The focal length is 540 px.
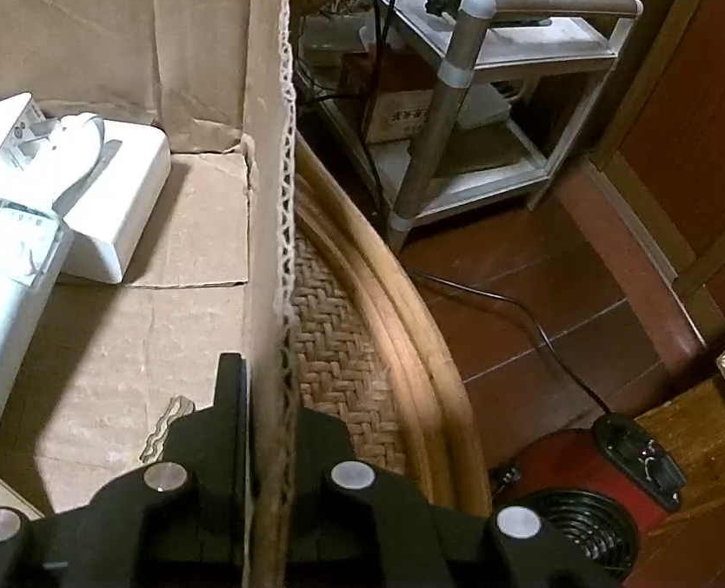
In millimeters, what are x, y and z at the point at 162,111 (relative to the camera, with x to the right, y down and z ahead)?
(-87, -80, 214)

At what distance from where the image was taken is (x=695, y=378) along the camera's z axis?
83.5 centimetres

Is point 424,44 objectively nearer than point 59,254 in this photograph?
No

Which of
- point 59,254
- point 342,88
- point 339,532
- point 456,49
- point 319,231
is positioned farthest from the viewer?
point 342,88

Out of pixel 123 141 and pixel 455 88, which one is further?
pixel 455 88

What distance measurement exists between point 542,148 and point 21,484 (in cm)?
87.5

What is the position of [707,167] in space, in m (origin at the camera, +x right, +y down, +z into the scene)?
(0.616, -0.192, 0.777)

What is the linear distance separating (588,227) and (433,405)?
2.812 ft

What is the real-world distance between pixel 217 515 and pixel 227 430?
0.068ft

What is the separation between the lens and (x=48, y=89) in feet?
0.634

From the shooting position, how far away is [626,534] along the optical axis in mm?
441

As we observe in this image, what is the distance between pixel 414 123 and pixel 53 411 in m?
0.715

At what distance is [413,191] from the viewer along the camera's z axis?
689 mm

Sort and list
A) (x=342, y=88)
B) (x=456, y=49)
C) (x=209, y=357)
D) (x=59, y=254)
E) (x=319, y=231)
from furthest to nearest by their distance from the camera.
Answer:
(x=342, y=88) → (x=456, y=49) → (x=319, y=231) → (x=209, y=357) → (x=59, y=254)

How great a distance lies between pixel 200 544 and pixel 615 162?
1068 millimetres

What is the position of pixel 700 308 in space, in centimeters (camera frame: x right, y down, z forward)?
(64.5, 4.6, 86.8)

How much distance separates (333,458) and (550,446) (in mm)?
567

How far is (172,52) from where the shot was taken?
0.192 m

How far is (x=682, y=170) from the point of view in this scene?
0.826m

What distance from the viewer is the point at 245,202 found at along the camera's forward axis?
0.731 feet

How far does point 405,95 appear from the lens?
2.351ft

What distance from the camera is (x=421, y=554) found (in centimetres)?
6.9

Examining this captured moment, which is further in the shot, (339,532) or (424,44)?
(424,44)
